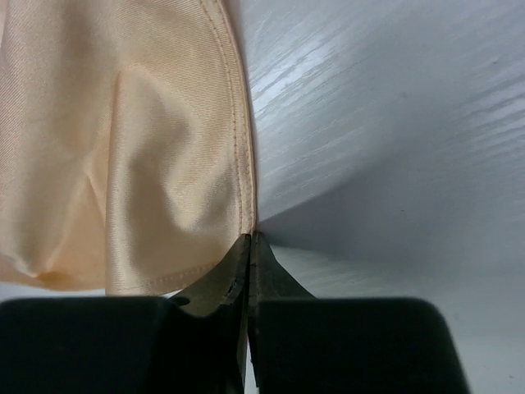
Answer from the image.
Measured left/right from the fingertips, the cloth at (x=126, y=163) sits 59 mm to the left.
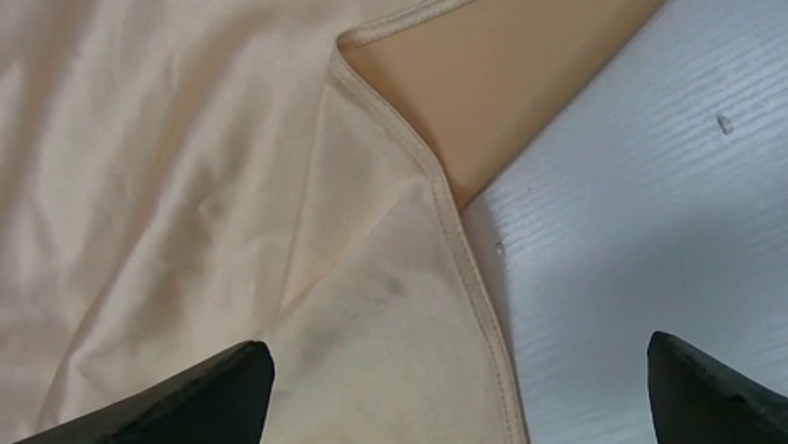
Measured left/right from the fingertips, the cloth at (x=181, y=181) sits 129 mm to the left.
